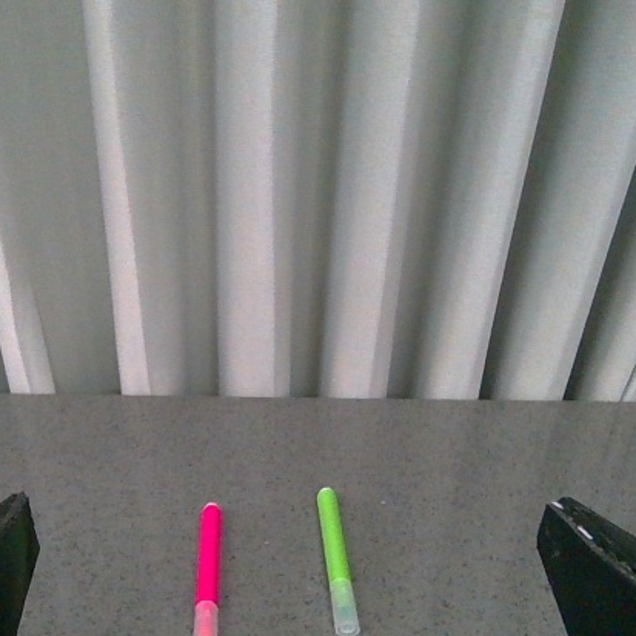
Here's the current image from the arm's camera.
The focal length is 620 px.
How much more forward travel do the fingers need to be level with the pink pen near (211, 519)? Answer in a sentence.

The pink pen near (211, 519) lies ahead of the gripper tips, along the gripper axis, by 27.8 centimeters.

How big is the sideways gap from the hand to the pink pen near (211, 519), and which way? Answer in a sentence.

In the left-right direction, the pink pen near (211, 519) is displaced from the claw by 2.1 centimeters left.

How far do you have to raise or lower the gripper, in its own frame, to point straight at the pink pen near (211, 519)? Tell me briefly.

Go 26.2 centimeters down.

